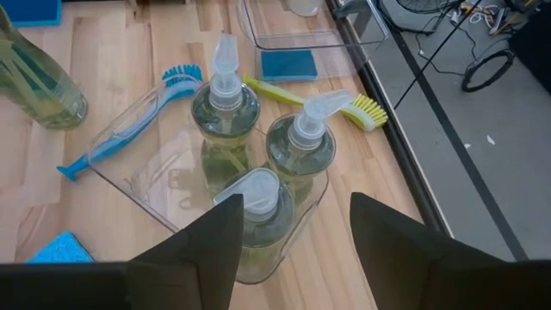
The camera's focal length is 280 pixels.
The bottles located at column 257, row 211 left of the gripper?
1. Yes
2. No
1
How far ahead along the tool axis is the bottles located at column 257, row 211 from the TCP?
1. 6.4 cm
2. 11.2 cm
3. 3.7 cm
1
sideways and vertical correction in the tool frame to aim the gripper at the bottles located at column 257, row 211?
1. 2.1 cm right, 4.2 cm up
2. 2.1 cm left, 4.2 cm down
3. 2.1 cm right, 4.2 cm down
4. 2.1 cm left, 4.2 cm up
2
